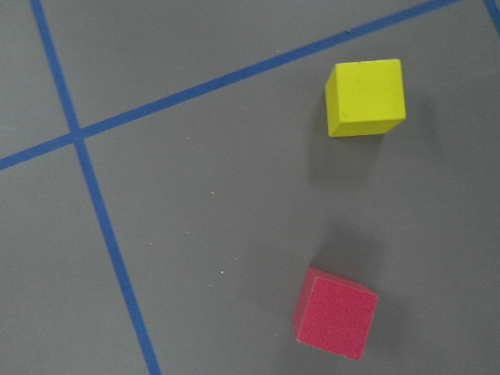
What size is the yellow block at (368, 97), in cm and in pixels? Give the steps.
Actual size ≈ 6.2 cm
Endpoints: (326, 100), (403, 95)
Size in the image = sqrt((403 - 326)^2 + (100 - 95)^2) = 77 px
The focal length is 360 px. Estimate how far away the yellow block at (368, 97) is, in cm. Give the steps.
Distance = focal length * actual size / size in the image = 360 * 6.2 / 77 = 29.0 cm
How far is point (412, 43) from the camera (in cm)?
33.4
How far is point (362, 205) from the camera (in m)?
0.324
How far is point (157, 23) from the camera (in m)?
0.340
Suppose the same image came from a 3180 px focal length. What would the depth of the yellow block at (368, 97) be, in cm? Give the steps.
Distance = focal length * actual size / size in the image = 3180 * 6.2 / 77 = 256.1 cm
